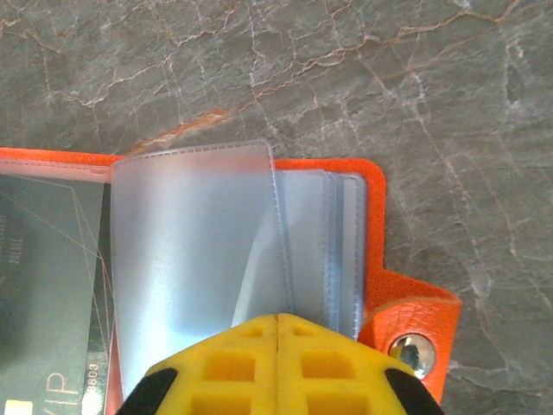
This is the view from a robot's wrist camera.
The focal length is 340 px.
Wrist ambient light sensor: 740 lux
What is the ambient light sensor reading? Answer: The ambient light sensor reads 740 lux.
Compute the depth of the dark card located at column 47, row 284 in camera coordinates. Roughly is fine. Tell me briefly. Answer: 11 cm, roughly.
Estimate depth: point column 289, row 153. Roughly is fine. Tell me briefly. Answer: Close to 10 cm.
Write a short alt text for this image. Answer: Yellow gripper over an open orange card holder
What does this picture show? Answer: An open orange card holder with clear plastic sleeves and a dark card on the left lies on a grey marbled surface, with a yellow gripper in front of it.
